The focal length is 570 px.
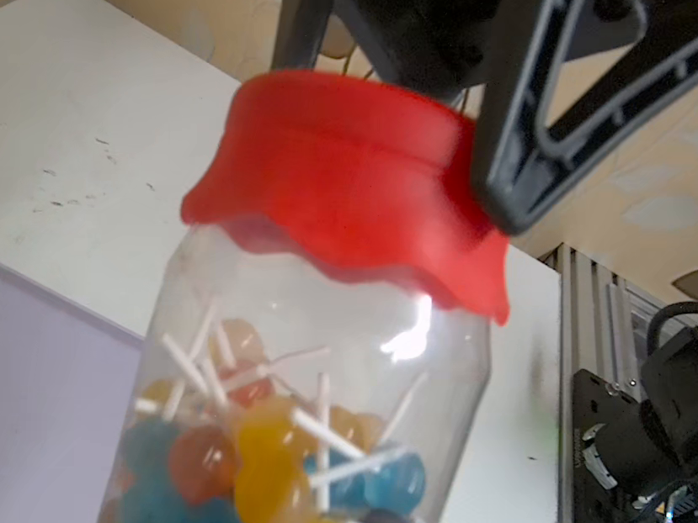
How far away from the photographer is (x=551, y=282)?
2.395 ft

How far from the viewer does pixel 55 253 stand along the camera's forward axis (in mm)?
419

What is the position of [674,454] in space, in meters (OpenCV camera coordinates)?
(0.244, 0.144, 0.486)

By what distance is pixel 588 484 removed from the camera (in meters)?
0.517

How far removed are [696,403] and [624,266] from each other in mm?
368

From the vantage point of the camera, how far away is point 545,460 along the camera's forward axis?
52.7cm

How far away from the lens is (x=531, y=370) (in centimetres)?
60.1

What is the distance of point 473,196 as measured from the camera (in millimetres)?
123

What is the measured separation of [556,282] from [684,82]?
24.36 inches

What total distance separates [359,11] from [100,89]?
1.599ft

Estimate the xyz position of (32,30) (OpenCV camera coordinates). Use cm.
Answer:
(-35.3, -24.1, 59.5)

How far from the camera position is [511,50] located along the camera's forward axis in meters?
0.122

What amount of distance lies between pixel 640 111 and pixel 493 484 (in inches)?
15.92

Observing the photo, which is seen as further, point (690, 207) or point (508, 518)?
point (690, 207)

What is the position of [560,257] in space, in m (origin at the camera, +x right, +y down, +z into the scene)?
(0.254, 0.001, 0.786)

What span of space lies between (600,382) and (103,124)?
21.89 inches

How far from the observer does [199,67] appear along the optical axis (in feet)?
2.278

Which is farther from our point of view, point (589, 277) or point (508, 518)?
point (589, 277)

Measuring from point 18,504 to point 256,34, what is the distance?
24.58 inches

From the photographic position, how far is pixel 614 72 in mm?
140
